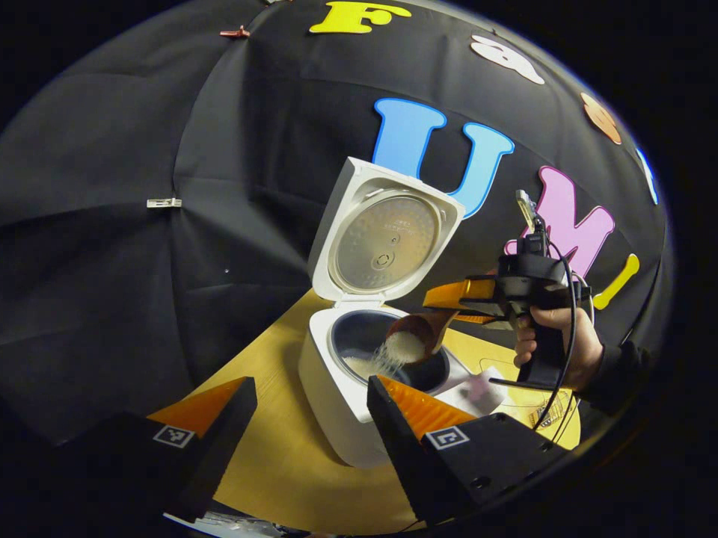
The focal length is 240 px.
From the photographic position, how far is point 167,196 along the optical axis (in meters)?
0.418

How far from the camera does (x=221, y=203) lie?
55.1 cm

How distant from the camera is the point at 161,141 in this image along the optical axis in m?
0.331

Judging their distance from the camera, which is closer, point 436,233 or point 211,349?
point 436,233

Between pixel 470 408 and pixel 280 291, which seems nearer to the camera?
pixel 470 408

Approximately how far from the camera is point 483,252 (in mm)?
568

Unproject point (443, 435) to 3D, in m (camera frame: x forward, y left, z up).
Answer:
(0.067, -0.037, -0.070)

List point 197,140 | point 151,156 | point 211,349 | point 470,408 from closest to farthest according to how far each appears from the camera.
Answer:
1. point 470,408
2. point 151,156
3. point 197,140
4. point 211,349

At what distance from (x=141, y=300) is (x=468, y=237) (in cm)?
85.3

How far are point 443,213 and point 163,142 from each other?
2.041 feet

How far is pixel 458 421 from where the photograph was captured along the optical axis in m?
0.082

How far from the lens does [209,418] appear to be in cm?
7.1

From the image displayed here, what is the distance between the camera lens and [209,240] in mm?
571

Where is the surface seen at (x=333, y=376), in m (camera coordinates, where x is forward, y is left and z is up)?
(0.255, 0.025, -0.144)

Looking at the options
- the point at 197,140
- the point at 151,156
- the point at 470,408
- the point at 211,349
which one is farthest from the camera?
the point at 211,349

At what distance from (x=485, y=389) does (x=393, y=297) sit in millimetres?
267

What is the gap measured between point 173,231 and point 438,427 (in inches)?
26.55

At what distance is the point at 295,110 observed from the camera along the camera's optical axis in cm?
46.2

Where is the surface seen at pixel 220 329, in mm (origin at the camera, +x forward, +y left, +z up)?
(700, 470, -238)

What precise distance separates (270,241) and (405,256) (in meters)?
0.439

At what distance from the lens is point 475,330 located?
2.431 ft

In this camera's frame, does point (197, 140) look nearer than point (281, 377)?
No

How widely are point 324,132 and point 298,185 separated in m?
0.174
